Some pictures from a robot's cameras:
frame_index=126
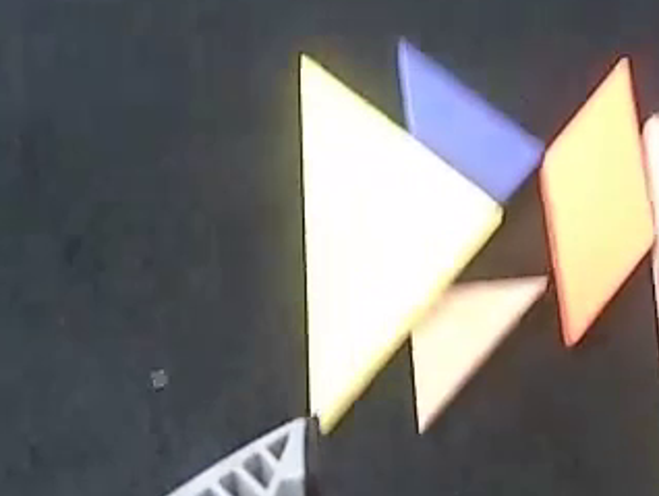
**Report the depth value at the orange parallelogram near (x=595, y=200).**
9.2 in

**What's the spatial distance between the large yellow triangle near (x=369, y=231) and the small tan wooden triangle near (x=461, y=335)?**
1.3 in

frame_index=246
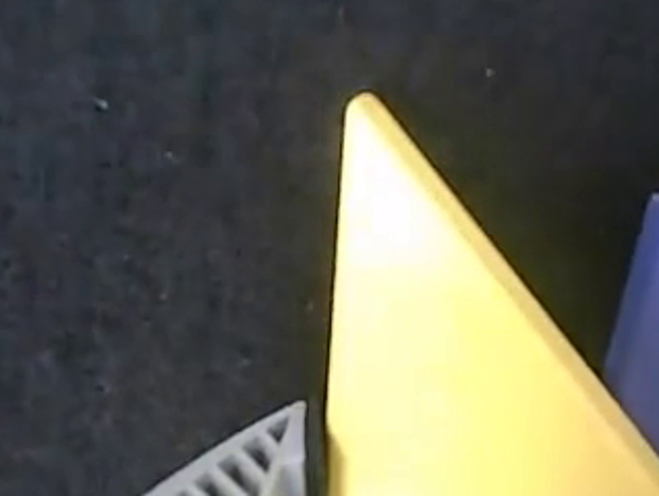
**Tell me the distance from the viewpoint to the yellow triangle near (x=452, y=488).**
4.1 in

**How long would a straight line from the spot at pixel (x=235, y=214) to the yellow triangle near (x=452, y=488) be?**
1.5 in

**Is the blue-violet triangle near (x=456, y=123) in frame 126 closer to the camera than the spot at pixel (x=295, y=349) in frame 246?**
no

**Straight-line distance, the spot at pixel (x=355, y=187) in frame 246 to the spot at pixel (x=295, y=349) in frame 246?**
0.9 in

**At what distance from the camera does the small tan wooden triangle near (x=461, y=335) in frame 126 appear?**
9.0 in

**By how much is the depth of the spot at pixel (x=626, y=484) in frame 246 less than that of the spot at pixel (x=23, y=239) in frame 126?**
5.5 in

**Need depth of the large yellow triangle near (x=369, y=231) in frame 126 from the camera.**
9.3 in

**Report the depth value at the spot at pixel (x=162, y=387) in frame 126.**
9.0 in

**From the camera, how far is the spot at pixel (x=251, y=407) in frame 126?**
9.0 in

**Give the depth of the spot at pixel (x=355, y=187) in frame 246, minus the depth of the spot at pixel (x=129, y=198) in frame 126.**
-5.4 in

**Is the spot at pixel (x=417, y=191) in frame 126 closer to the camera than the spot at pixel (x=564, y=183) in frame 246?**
no

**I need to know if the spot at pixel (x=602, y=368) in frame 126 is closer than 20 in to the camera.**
yes

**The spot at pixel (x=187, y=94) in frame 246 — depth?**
3.9 in

